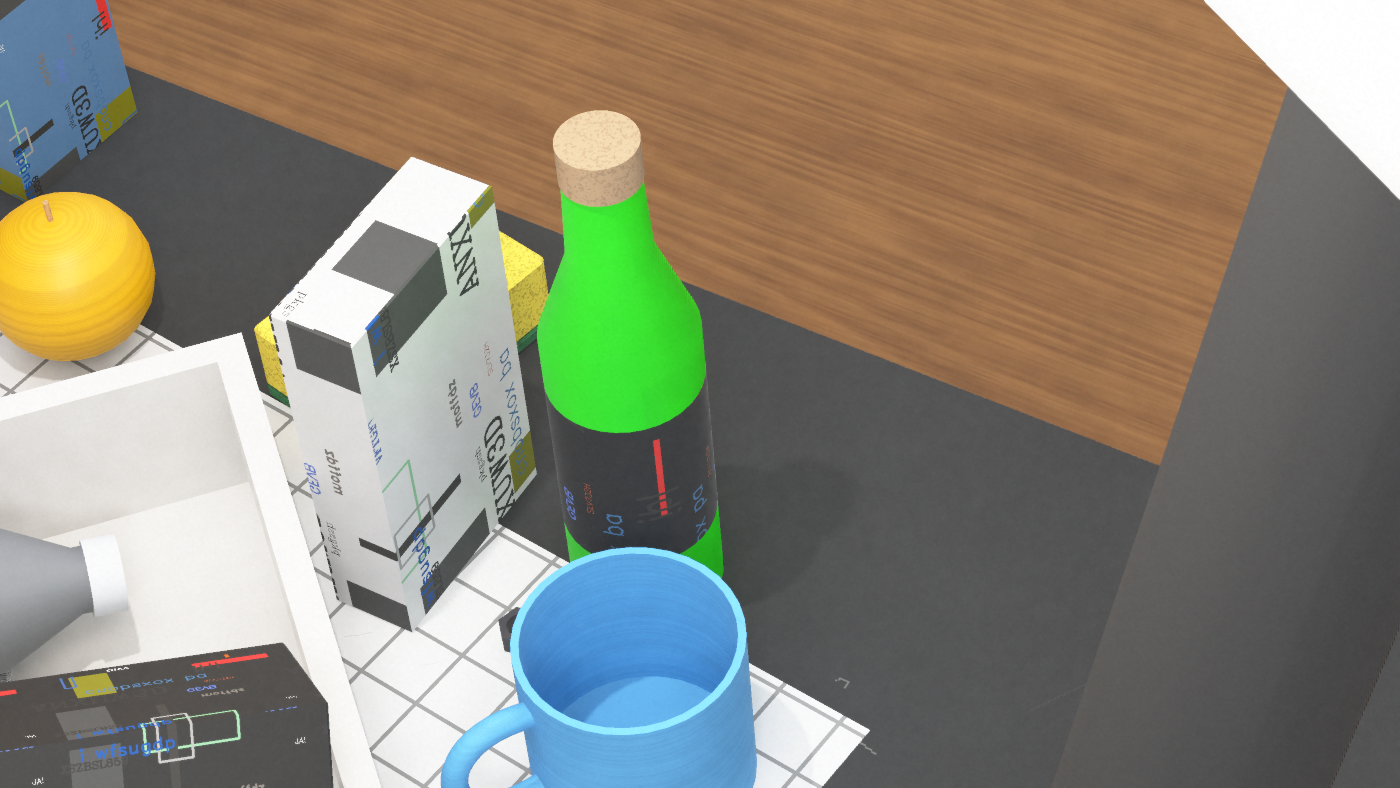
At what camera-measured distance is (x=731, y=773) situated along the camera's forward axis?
3.616ft

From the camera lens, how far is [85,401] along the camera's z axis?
1186 mm

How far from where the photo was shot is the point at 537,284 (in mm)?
1275

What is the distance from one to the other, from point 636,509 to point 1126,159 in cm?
125.1

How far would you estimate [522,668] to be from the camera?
1.09 metres

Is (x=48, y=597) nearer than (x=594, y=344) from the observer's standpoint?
No

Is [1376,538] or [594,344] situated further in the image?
[594,344]

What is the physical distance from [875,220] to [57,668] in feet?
3.90

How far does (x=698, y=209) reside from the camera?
230.6 centimetres

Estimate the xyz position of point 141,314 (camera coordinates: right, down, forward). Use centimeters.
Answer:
(-23.6, -3.4, 128.6)

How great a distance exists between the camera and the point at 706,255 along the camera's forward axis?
227.2 cm

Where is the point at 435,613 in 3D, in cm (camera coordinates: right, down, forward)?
(-10.4, 8.6, 119.7)

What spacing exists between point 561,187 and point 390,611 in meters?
0.23

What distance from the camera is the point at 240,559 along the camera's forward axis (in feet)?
4.00

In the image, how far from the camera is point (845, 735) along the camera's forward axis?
45.08 inches

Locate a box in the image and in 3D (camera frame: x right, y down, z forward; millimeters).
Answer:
(407, 391), at (-107, -1, 1119)

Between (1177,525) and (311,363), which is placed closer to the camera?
(1177,525)

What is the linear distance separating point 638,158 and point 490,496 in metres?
0.22
